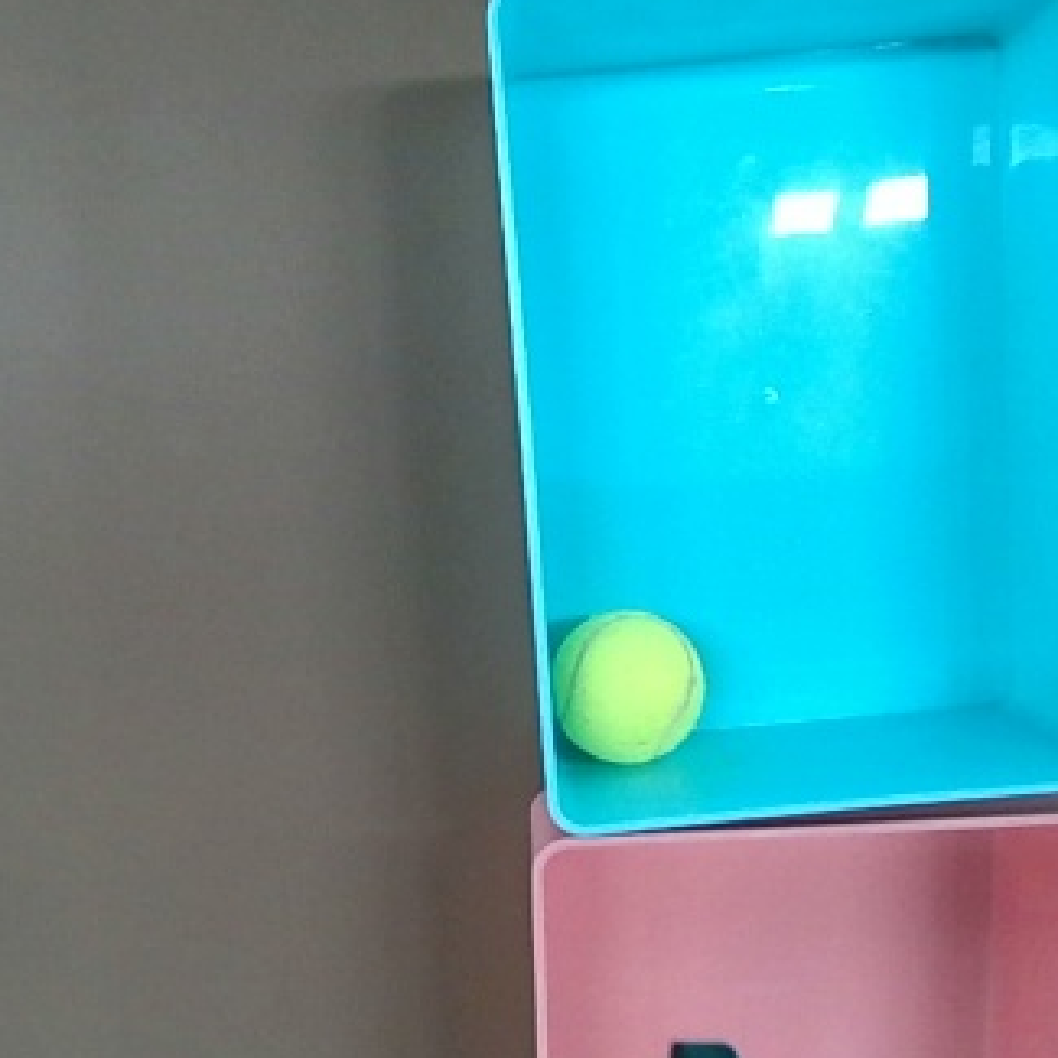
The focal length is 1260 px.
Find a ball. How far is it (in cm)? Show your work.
Pixel: (629, 688)
Opposite edges: (629, 610), (629, 766)
Apparent size = 766 − 610 = 156 px
Actual size ≈ 6.7 cm
Distance from the camera = focal length × actual size / apparent size = 1260 × 6.7 / 156 = 54.1 cm
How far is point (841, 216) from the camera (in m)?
0.554
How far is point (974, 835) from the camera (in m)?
0.593
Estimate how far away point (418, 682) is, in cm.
58.5
